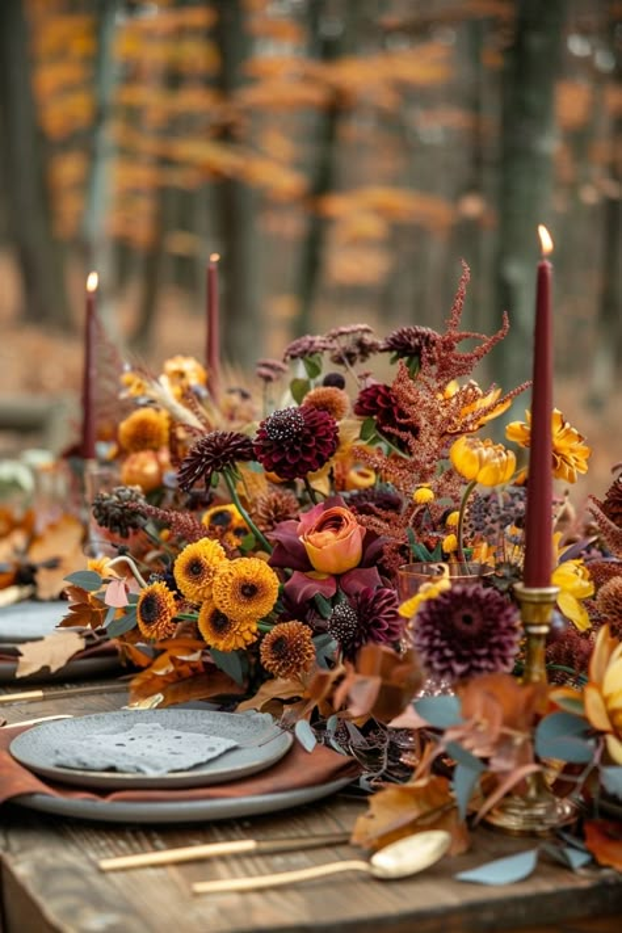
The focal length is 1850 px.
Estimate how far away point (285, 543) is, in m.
1.804
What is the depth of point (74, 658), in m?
2.043
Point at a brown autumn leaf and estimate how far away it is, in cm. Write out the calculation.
Location: (411, 814)
Opposite edges: (356, 822), (457, 810)
Apparent size = √((457 − 356)² + (822 − 810)²) = 102 px
Actual size ≈ 8.1 cm
Distance = focal length × actual size ÷ apparent size = 1850 × 8.1 ÷ 102 = 146.9 cm
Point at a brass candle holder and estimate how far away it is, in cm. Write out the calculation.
Location: (536, 793)
Opposite edges: (530, 835), (536, 588)
Apparent size = √((536 − 530)² + (835 − 588)²) = 247 px
Actual size ≈ 19.7 cm
Distance = focal length × actual size ÷ apparent size = 1850 × 19.7 ÷ 247 = 147.6 cm
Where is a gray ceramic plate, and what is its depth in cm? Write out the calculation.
Location: (179, 807)
Opposite edges: (13, 802), (349, 781)
Apparent size = √((349 − 13)² + (802 − 781)²) = 337 px
Actual size ≈ 27.2 cm
Distance = focal length × actual size ÷ apparent size = 1850 × 27.2 ÷ 337 = 149.3 cm
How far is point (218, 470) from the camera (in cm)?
182.6
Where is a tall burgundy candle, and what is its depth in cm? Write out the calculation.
Location: (541, 432)
Opposite edges: (536, 587), (543, 227)
Apparent size = √((543 − 536)² + (587 − 227)²) = 360 px
Actual size ≈ 28.0 cm
Distance = focal length × actual size ÷ apparent size = 1850 × 28.0 ÷ 360 = 143.9 cm
